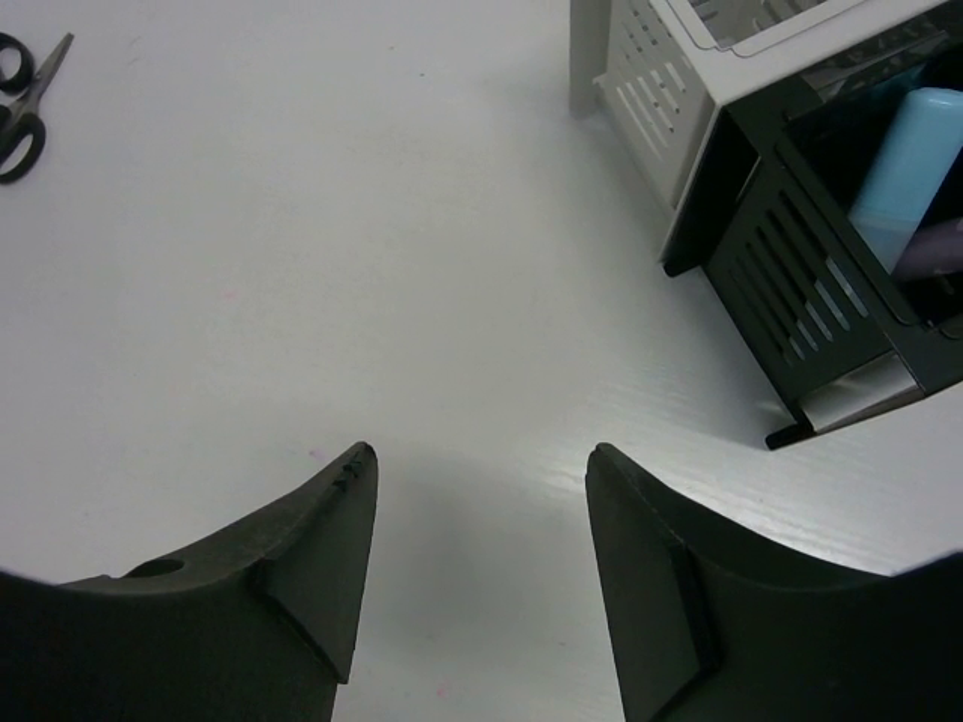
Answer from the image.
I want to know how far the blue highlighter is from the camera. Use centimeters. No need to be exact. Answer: 19
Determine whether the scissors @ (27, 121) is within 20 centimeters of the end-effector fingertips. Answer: No.
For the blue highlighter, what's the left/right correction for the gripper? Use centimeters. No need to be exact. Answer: right by 15
